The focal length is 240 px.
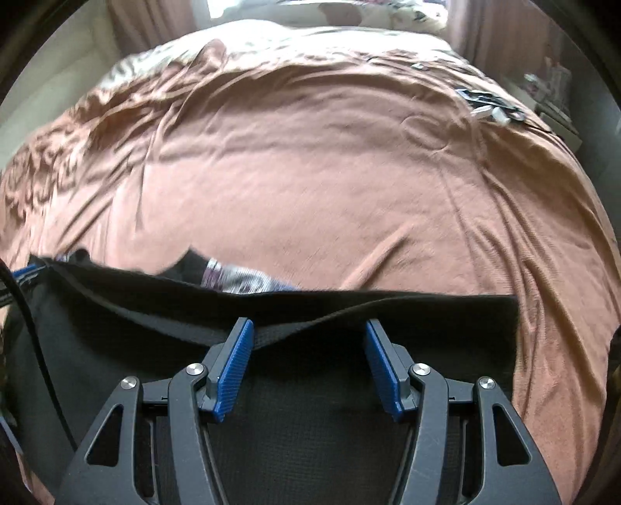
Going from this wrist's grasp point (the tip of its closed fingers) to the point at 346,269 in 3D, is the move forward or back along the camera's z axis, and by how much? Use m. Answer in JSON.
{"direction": "forward", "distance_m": 0.030}

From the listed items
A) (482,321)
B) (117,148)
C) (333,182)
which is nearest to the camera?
(482,321)

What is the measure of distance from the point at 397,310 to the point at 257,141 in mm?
200

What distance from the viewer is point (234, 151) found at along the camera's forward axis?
218 millimetres

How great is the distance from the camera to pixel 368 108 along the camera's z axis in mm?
226

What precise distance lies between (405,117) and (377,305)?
0.711ft

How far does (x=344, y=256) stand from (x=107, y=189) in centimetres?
29.7

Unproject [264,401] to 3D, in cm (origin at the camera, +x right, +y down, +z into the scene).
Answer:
(-2.4, 7.7, 11.9)

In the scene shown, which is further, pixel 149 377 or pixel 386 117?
pixel 386 117

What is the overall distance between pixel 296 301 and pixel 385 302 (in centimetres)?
4.6

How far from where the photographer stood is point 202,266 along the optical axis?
15.7 cm

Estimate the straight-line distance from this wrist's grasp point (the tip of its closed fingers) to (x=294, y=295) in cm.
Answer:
2.0

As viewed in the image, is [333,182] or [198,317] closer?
[198,317]

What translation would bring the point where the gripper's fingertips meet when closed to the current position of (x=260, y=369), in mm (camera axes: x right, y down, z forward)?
(-27, 23, -4)

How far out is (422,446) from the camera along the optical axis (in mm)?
45

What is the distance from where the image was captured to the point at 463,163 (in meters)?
0.195

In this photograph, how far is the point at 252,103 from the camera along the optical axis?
249 mm

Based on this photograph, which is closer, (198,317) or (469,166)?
(198,317)

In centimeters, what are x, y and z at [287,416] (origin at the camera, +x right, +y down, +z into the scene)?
(-1.1, 8.3, 11.4)

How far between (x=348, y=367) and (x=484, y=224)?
0.159m

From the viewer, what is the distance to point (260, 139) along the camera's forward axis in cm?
22.1

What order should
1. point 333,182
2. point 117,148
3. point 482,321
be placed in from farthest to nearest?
1. point 117,148
2. point 333,182
3. point 482,321

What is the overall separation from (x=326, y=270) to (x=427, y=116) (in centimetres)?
21.7

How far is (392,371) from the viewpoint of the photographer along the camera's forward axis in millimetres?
77

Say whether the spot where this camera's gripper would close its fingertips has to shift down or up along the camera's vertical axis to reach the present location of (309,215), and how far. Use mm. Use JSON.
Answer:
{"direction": "up", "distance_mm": 70}

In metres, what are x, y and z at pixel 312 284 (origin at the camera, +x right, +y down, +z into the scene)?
(0.003, 0.015, 0.155)

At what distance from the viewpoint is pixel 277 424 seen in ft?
0.369
